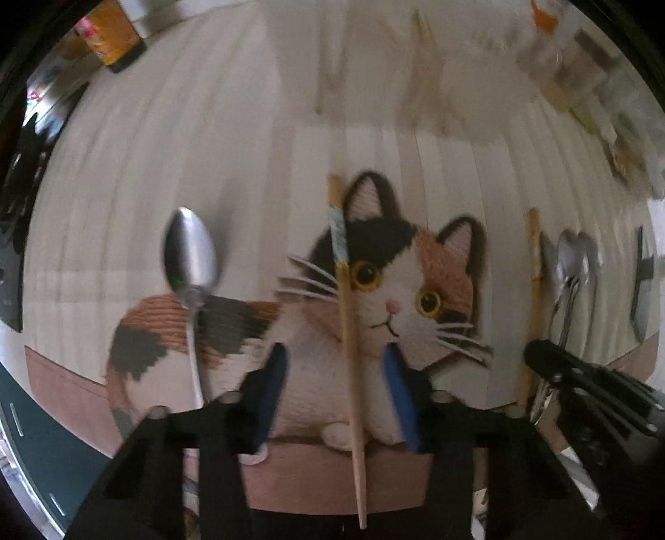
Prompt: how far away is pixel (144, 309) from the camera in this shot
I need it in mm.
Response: Around 132 millimeters.

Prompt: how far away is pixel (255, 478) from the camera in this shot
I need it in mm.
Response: Around 123 millimeters.

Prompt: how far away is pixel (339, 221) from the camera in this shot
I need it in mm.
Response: Around 135 millimeters.

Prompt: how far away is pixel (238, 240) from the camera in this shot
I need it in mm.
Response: Around 137 millimeters.

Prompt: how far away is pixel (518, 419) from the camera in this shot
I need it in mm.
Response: Around 60 millimeters.

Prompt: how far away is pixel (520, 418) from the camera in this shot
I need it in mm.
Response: Around 61 millimeters.

